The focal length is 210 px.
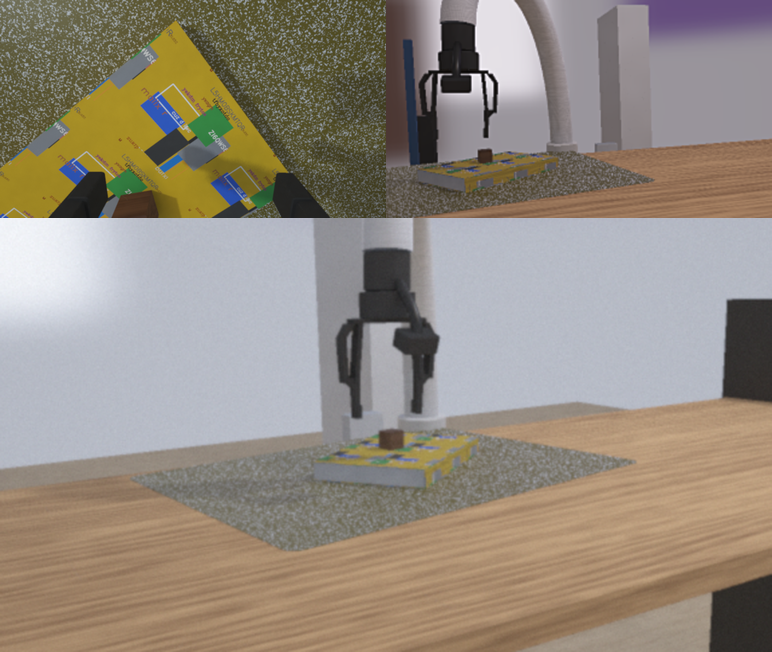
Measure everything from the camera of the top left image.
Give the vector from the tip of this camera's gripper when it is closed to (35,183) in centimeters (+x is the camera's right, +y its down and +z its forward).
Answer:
(-12.4, 2.2, 6.5)

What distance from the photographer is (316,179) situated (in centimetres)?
20.6

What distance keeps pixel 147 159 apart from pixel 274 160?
101 mm

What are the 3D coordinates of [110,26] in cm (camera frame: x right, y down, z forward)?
(-6.2, -6.1, 15.8)

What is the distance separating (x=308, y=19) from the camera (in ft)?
0.526

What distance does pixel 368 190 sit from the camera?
0.212 m

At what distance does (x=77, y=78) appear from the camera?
0.169m

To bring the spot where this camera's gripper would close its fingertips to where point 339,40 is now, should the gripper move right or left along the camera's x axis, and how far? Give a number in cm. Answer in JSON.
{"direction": "right", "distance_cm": 11.5}

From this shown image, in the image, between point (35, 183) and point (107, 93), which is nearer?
point (107, 93)

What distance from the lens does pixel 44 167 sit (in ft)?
0.541

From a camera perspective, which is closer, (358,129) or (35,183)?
(35,183)

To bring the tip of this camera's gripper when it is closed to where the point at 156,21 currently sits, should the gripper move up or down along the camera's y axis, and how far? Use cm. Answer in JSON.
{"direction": "up", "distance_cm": 10.3}

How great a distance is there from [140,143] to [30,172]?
9.1 centimetres

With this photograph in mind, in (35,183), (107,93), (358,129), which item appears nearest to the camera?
(107,93)

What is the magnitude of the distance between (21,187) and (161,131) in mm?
123

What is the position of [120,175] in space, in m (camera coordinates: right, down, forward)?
(-0.057, 0.053, 0.169)

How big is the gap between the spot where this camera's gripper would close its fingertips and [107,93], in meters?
0.088

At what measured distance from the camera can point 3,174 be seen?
16.6 cm

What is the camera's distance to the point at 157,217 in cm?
17.6

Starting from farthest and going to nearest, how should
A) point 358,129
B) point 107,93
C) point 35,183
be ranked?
1. point 358,129
2. point 35,183
3. point 107,93

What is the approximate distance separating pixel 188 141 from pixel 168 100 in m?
0.035

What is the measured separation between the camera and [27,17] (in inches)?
6.07

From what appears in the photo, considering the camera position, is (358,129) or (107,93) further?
(358,129)

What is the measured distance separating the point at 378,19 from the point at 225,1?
0.388ft

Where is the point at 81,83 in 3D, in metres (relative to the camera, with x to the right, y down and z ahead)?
(-0.089, -0.020, 0.170)

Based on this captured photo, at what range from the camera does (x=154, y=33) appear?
0.160m

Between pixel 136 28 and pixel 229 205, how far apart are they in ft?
0.535
